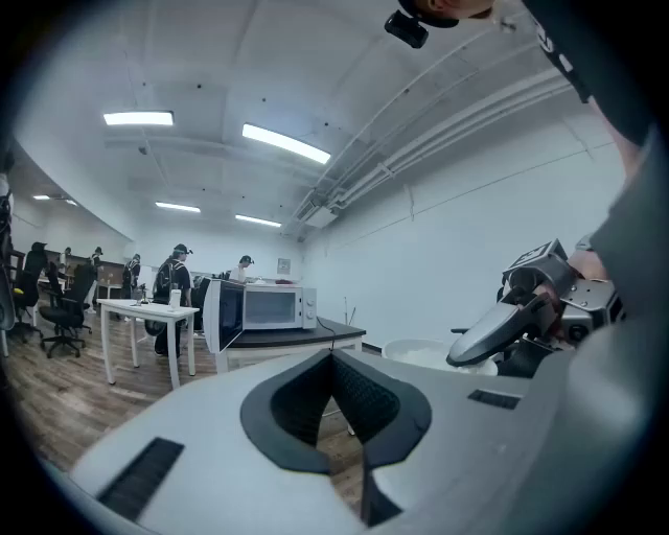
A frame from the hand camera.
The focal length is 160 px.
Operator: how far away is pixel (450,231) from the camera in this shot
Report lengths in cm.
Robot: 176.5 centimeters
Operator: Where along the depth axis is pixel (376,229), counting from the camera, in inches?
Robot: 112.4 inches
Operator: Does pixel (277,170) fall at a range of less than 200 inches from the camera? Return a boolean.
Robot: true
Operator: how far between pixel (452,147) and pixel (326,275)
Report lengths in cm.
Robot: 370.2 centimeters
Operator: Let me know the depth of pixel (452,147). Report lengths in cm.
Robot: 168.2 centimeters
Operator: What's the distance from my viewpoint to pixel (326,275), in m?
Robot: 4.122 meters
